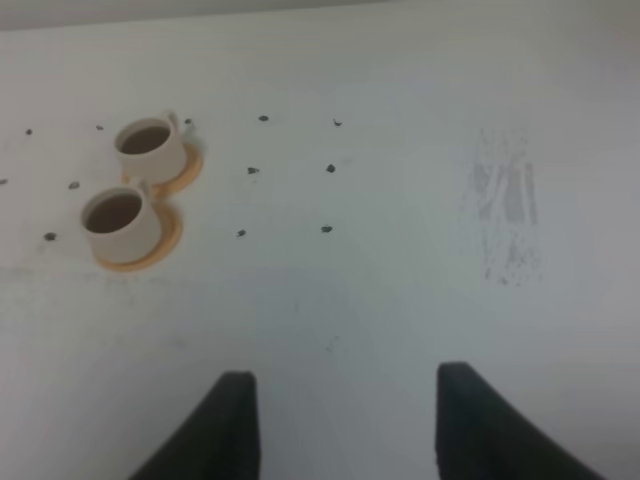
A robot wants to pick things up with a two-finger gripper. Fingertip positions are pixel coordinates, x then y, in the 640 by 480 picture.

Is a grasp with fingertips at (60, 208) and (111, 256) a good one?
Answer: No

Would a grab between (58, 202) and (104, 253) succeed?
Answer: No

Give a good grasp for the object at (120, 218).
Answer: [[90, 262], [162, 188]]

